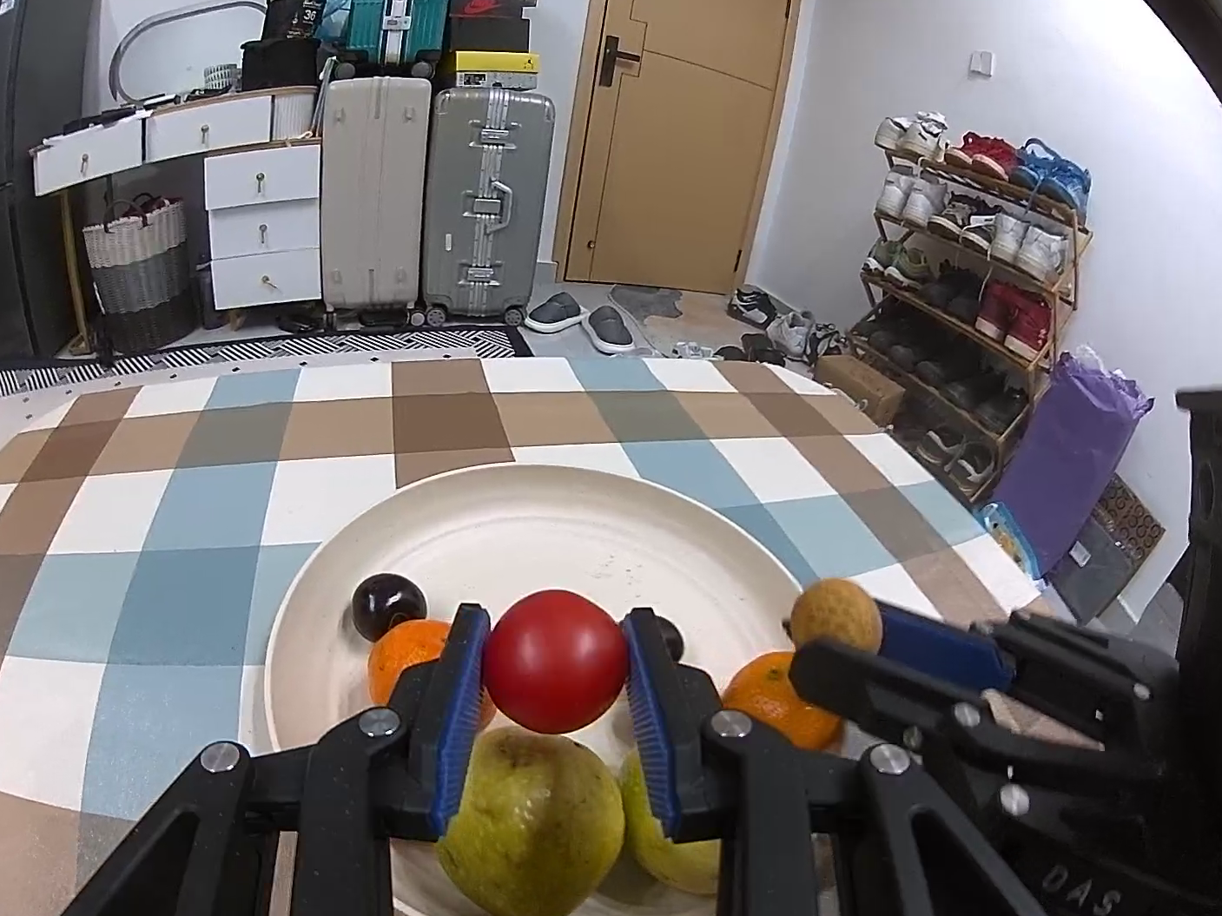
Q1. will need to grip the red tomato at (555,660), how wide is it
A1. Around 3.0 centimetres across.

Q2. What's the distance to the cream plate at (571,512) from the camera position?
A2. Around 24.1 centimetres.

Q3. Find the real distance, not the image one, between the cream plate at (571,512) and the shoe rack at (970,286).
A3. Around 152.0 centimetres.

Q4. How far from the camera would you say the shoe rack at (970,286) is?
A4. Estimated at 107.4 centimetres.

